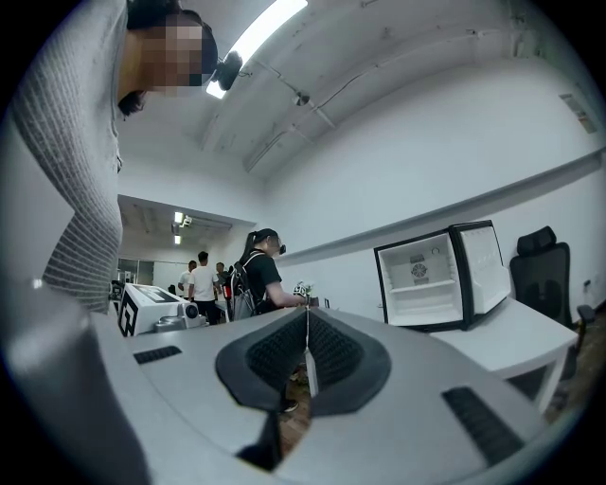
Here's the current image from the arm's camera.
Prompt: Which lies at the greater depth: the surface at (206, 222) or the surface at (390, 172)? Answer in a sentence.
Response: The surface at (206, 222), it's more distant.

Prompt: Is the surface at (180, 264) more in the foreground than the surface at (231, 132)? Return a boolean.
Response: false

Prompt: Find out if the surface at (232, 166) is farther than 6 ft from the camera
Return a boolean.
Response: true

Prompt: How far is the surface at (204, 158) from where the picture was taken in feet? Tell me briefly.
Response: Roughly 6.7 ft from the viewpoint.

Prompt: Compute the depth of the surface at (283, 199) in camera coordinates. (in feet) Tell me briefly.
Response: 7.9 ft from the camera.

